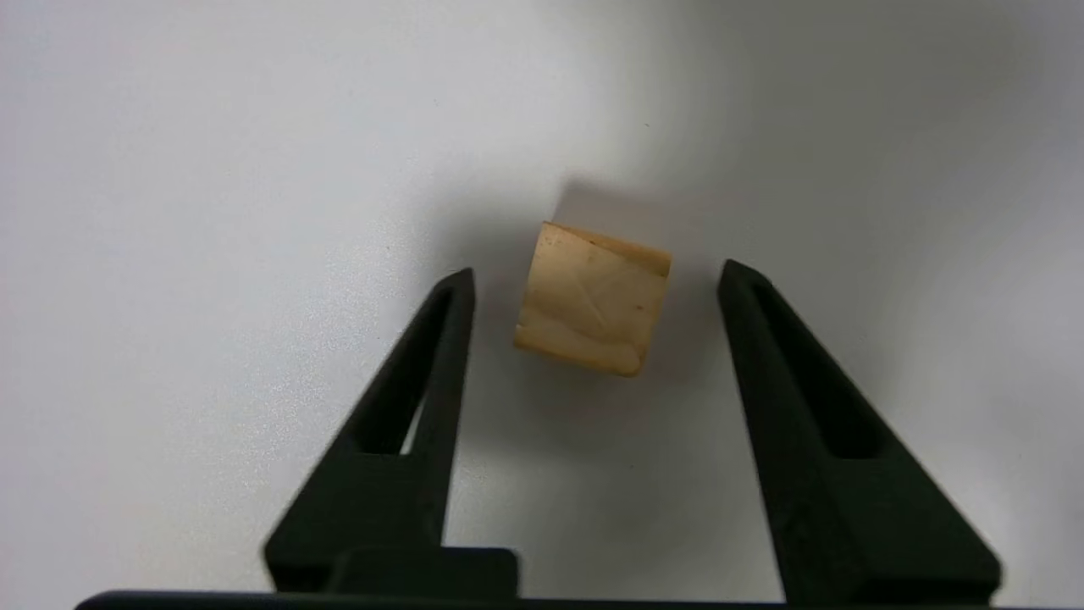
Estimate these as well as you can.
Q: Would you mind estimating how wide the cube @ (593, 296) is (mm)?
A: 26 millimeters
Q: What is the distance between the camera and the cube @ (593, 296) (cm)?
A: 10.4 centimeters
